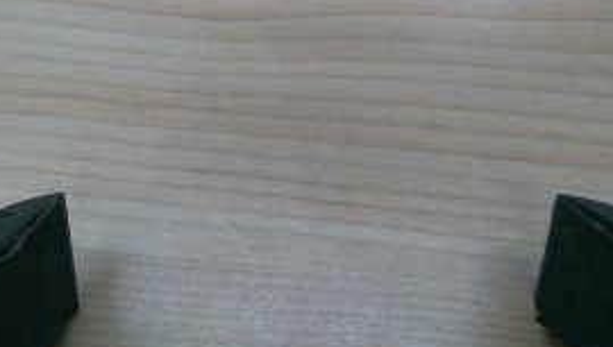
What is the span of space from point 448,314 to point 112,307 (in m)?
0.065

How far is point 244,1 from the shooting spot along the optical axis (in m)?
0.132

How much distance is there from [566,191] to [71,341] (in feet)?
0.348

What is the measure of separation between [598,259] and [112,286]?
0.272 feet

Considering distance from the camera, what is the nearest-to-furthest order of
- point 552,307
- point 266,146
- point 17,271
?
1. point 17,271
2. point 552,307
3. point 266,146

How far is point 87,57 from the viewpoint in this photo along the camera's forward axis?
0.120 meters

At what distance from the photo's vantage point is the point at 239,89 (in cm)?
11.8

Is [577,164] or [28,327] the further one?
[577,164]

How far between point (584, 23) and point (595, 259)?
0.279 ft

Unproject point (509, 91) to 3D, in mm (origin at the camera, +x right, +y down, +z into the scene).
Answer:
(48, -20, 123)

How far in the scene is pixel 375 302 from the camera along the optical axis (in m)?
0.097

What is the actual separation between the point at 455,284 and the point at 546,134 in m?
0.044

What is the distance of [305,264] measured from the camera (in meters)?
0.099

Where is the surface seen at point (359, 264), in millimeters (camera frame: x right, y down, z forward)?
(10, 18, 100)

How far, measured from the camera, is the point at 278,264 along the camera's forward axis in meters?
0.099

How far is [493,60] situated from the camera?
0.419ft

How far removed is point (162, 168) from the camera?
107mm

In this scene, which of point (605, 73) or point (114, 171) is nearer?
point (114, 171)

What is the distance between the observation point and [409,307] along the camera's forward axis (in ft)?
0.318

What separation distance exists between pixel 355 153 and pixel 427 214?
21mm

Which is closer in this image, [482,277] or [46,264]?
[46,264]

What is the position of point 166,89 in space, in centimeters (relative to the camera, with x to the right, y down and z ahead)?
(-3.4, -2.0, 11.7)

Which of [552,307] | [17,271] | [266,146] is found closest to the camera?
[17,271]
